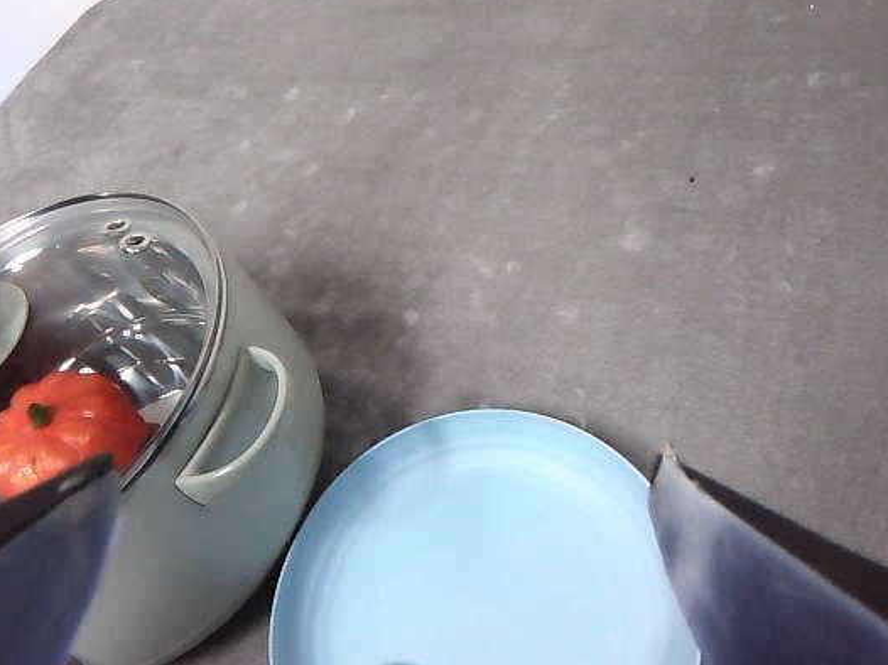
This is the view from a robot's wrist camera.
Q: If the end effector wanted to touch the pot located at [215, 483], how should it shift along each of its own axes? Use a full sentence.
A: The TCP reaches the pot located at [215, 483] after a tool-frame translation of 7.3 cm left, 10.6 cm down and 16.2 cm forward.
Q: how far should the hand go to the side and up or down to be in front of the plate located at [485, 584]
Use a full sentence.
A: The sideways and vertical offset from the gripper's axis to the plate is 4.8 cm right and 18.0 cm down.
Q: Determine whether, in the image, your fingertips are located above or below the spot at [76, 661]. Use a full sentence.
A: The fingertips appear above the spot at [76, 661] in the image.
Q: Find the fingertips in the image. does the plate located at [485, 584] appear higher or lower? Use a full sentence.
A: The plate located at [485, 584] is lower in the image.
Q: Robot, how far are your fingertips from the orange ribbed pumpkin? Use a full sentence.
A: The orange ribbed pumpkin sits 30.9 cm from the gripper's fingertips.
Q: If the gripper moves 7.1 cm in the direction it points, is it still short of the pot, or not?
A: yes
